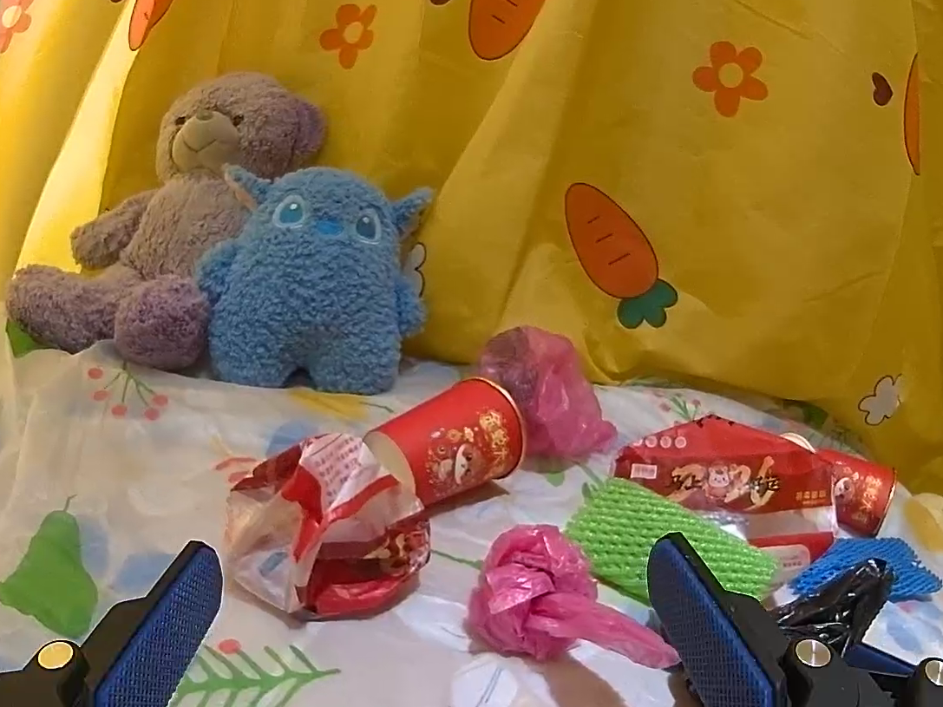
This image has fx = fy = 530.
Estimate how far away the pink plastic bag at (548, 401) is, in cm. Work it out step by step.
Physical span ≈ 11.0 cm
Edge pixels: (510, 328), (579, 459)
Span in the image = √((579 - 510)² + (459 - 328)²) = 148 px
Depth = focal length × physical span / span in the image = 530 × 11.0 / 148 = 39.4 cm
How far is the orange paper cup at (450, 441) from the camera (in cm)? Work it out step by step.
Physical span ≈ 5.9 cm
Edge pixels: (428, 400), (475, 487)
Span in the image = √((475 - 428)² + (487 - 400)²) = 99 px
Depth = focal length × physical span / span in the image = 530 × 5.9 / 99 = 31.6 cm
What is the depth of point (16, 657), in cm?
14.3
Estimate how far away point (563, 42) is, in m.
0.351
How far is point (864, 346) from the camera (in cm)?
40.1
